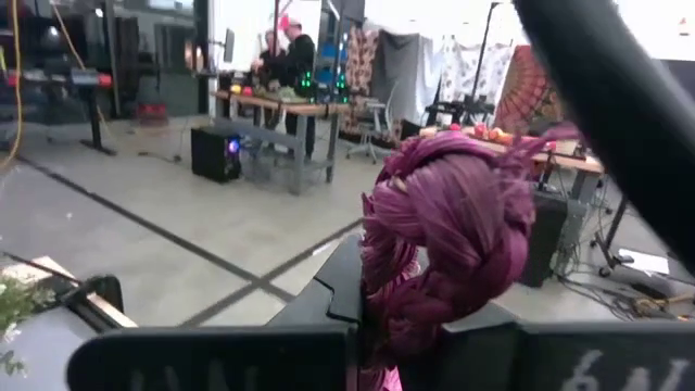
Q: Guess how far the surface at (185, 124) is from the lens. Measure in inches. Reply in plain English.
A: The surface at (185, 124) has a depth from the camera of 187.3 inches.
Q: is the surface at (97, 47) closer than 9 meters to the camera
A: yes
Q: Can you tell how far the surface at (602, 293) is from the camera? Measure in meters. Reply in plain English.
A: Relative to the camera, the surface at (602, 293) sits at a depth of 2.335 meters.
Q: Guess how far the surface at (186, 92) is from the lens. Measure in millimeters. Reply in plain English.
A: The surface at (186, 92) appears at a camera distance of 4539 millimeters.
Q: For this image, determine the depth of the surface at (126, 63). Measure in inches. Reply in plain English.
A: Along the camera's viewing axis, the surface at (126, 63) is 159.7 inches out.
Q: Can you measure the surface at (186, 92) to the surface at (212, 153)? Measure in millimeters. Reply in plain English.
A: A string stretched from the surface at (186, 92) to the surface at (212, 153) would measure 1731 millimeters.
